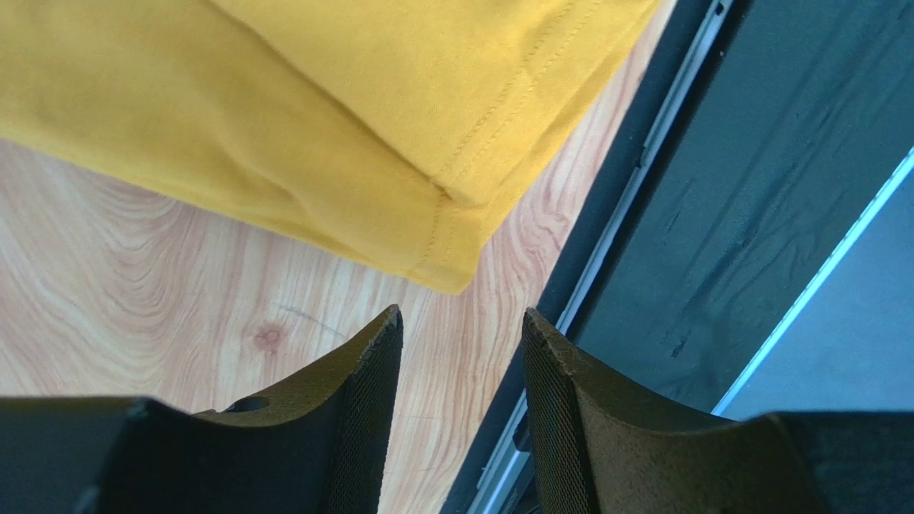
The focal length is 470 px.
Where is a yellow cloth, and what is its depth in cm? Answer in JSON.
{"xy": [360, 122], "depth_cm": 15.3}
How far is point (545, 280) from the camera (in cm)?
21.5
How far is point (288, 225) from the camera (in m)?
0.172
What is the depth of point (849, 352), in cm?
28.6
